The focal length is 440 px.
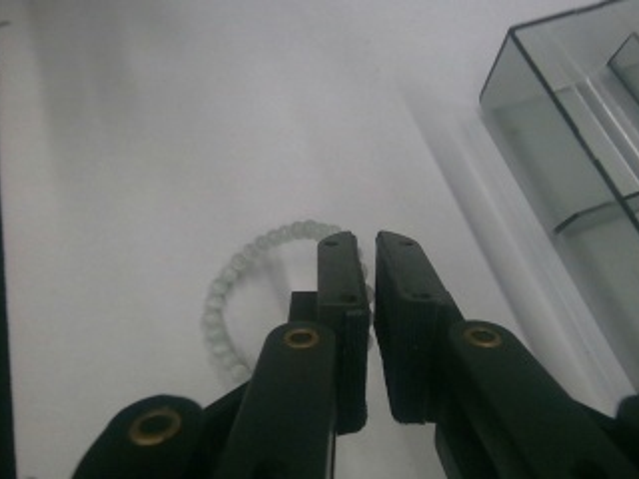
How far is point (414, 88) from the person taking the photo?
18.9 centimetres

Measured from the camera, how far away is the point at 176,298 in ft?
0.51

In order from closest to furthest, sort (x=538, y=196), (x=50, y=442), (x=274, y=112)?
(x=50, y=442), (x=538, y=196), (x=274, y=112)

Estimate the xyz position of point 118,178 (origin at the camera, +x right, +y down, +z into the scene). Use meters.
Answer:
(-0.080, -0.024, 0.172)

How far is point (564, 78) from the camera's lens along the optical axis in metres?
0.18

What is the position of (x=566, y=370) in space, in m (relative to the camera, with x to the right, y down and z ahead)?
(0.084, 0.044, 0.147)

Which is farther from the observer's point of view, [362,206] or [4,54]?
[4,54]

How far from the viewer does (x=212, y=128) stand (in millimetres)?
181

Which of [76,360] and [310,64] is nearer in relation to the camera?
[76,360]

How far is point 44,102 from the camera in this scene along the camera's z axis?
0.607 ft

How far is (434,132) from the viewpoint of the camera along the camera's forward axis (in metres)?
0.18

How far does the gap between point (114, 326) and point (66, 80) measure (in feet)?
0.38

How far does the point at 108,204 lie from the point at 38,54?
8.8 centimetres

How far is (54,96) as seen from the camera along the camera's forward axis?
186mm

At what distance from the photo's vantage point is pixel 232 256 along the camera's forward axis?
0.16 m

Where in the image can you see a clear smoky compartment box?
(534, 120)

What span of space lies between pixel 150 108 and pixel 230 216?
63mm

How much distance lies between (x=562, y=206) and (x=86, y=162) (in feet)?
0.59
